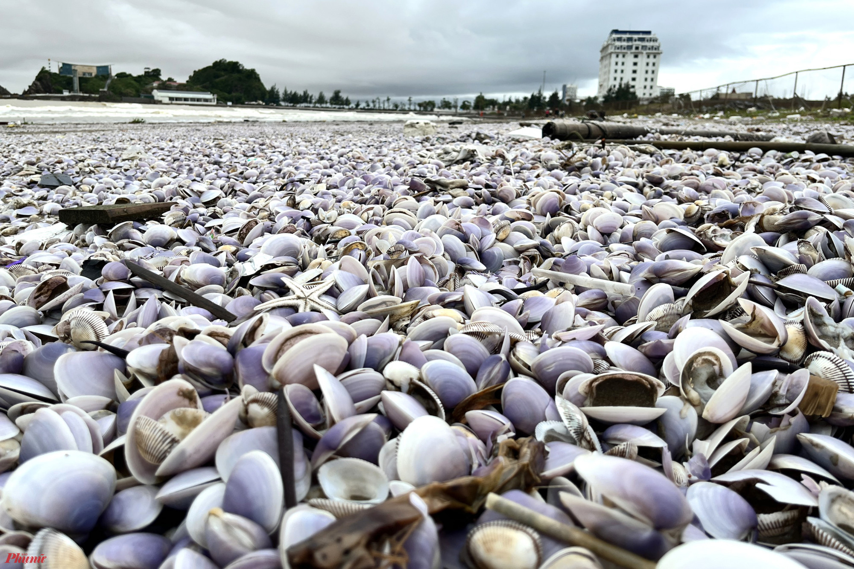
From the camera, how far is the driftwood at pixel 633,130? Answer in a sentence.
The camera sees the driftwood at pixel 633,130 at a depth of 2.48 metres.

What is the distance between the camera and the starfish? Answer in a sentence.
The starfish appears at a camera distance of 0.58 metres.

